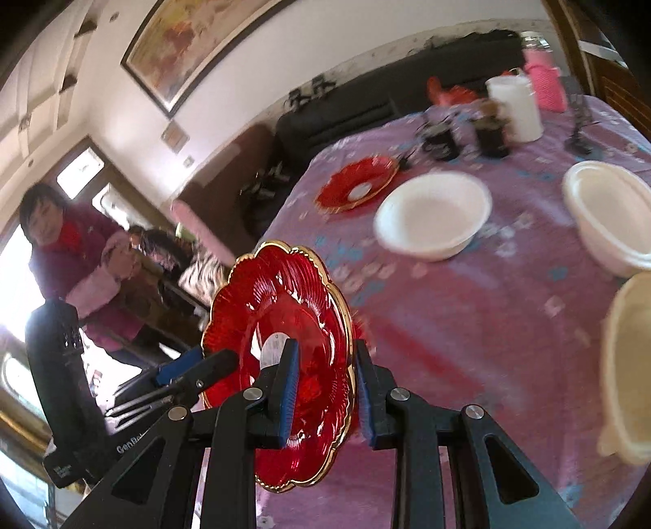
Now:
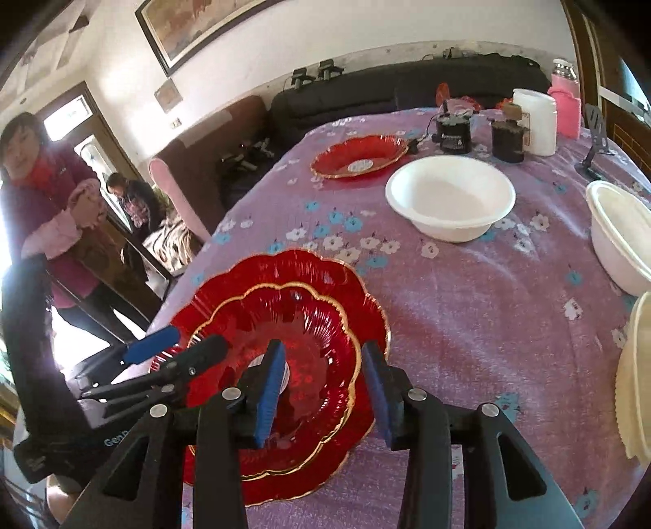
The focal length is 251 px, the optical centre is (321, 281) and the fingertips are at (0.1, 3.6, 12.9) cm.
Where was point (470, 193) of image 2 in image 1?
[455, 206]
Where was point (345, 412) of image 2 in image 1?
[347, 416]
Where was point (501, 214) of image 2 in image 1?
[479, 225]
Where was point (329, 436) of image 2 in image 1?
[337, 443]
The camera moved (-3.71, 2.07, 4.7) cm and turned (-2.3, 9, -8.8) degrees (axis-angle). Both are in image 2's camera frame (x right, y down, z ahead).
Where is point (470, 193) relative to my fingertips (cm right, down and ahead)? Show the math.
Match in image 1: (455, 206)
Lens distortion: too large to triangulate
Depth ~ 23.9 cm
Right of the camera ~ 17.3 cm
Down from the camera ~ -10.2 cm
From the fingertips = (right, down, depth) - fingertips = (17.3, -10.2, 23.9) - (0.1, 3.6, 12.9) = (17.2, -13.8, 11.0) cm
If I closed now, would that point be between the fingertips? no
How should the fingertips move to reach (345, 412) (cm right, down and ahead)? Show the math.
Match in image 1: (347, 416)
Lens distortion: large, but it has little effect on this depth
With the camera's turn undone = (347, 416) rotated by (2.3, -9, 8.8) degrees = (288, 403)
Parallax in x = 288 - 345 = -57 px
Pixels from centre = 288 - 321 = -33 px
Depth = (focal length * move right - pixels from centre * move ahead) / parallax = (251 * (-3.71) - (-33) * 4.7) / (-57) = (-931.21 - (-155.1)) / (-57) = -776.11 / (-57) = 13.6 cm
Right of the camera ~ 1.5 cm
Down from the camera ~ 7.9 cm
From the fingertips = (right, down, depth) - fingertips = (1.5, 7.9, 13.6) - (0.1, 3.6, 12.9) = (1.4, 4.3, 0.7) cm
If I closed now, would that point be between the fingertips? no
